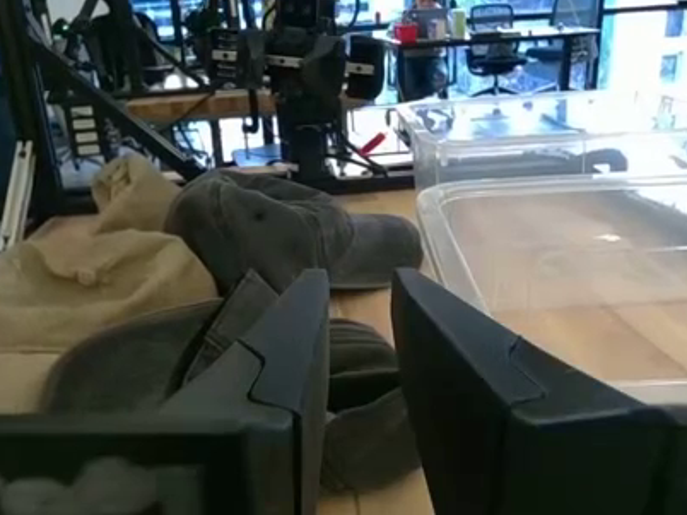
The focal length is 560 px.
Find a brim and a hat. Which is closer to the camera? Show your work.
Brim: at (385, 247), depth ≈ 51.2 cm
Hat: at (257, 223), depth ≈ 45.8 cm
Compare the depths: 45.8 < 51.2
Closer to the camera: hat
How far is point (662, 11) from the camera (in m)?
4.537
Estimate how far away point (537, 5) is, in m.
4.683
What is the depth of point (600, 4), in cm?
460.9
